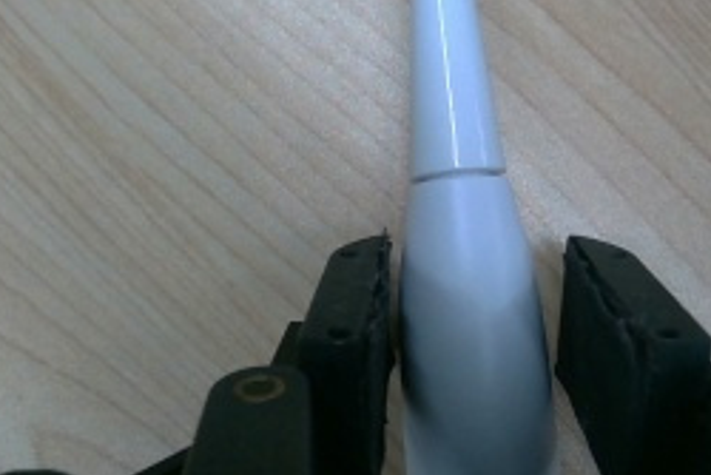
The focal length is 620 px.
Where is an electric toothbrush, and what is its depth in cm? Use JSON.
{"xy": [459, 120], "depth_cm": 8.5}
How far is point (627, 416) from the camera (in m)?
0.07
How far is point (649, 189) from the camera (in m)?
0.11
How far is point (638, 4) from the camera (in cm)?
11.5
